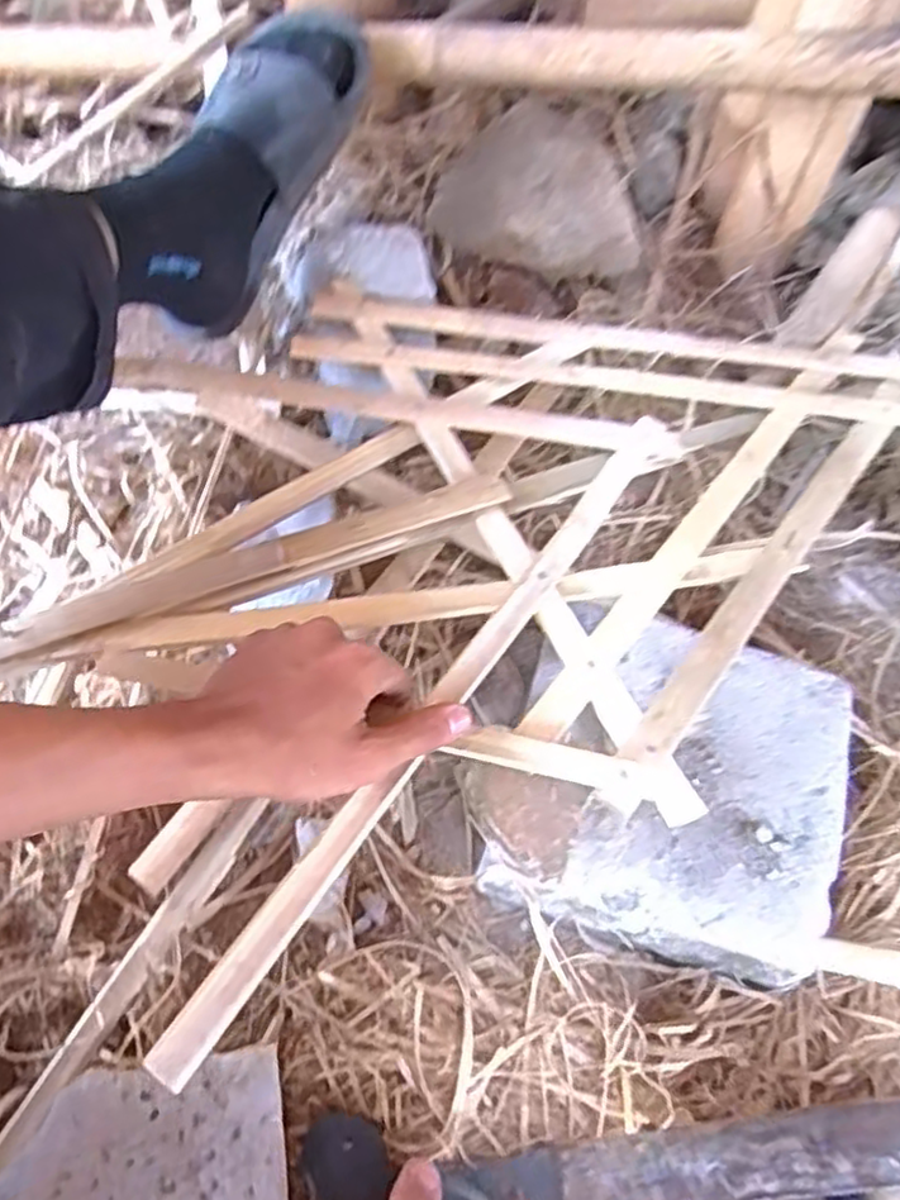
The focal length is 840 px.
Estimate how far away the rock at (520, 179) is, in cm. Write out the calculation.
Edges: (426, 219), (637, 219)
Real span ≈ 19.9 cm
Span in pixels = 637 - 426 = 211 px
Distance = focal length · real span / span in pixels = 840 · 19.9 / 211 = 79.2 cm
